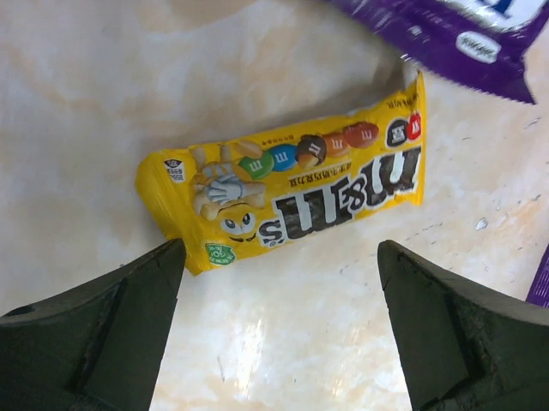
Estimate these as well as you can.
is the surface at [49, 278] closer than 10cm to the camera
no

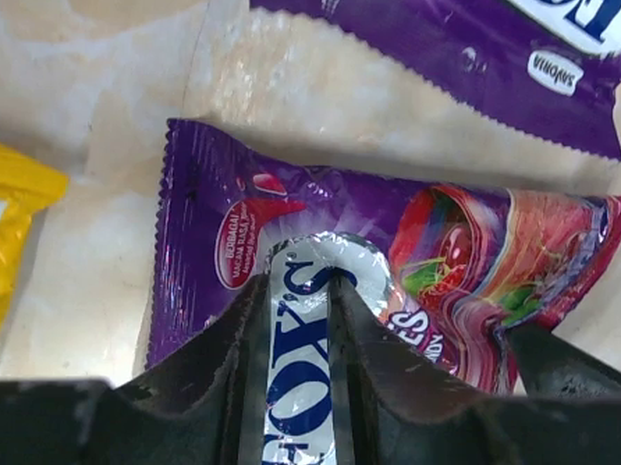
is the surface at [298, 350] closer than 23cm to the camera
yes

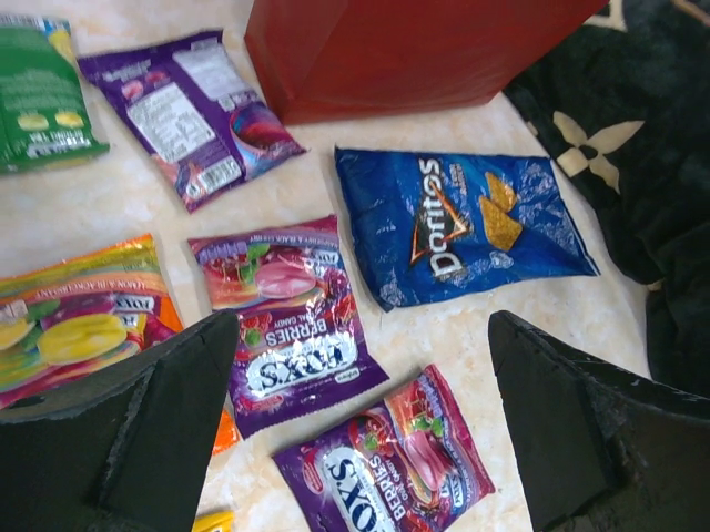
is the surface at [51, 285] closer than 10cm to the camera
no

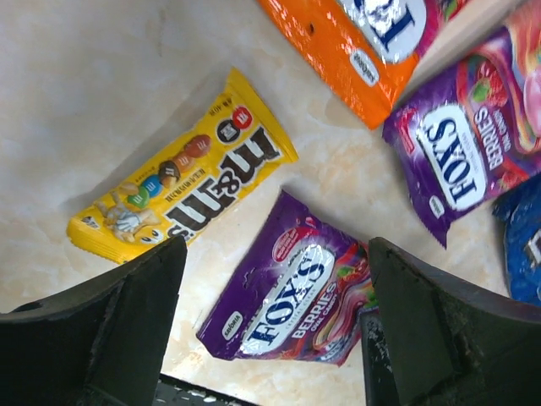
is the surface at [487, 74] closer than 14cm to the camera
no

